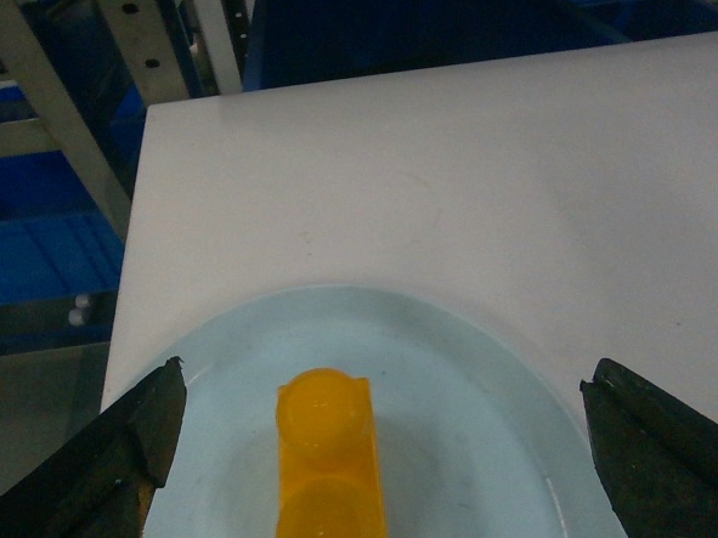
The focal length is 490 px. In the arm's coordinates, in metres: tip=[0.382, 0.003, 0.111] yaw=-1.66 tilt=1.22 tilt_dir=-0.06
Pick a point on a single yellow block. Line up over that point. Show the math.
Single yellow block: pixel (327, 464)
Spot straight below the gripper: (385, 468)
Error right in the image: about -0.016 m
Error up in the image: about -0.001 m
Image right, in the arm's axes = (cos(yaw), sin(yaw)) = (cos(-1.66), sin(-1.66)) = (-0.089, -0.996)
Image up, in the arm's axes = (-sin(yaw), cos(yaw)) = (0.996, -0.089)
Move = error right * image right + error up * image up = -0.016 * (-0.089, -0.996) + (-0.001) * (0.996, -0.089) = (0.000, 0.016) m
Target = tip + move = (0.382, 0.003) + (0.000, 0.016) = (0.382, 0.019) m
Length of the move = sqrt(0.000^2 + 0.016^2) = 0.016 m
Lined up to begin with (within 0.02 m)? 0.016 < 0.02, so yes
